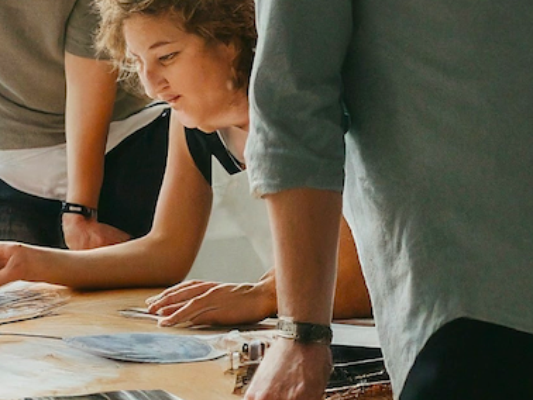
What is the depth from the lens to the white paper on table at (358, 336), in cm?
158.2
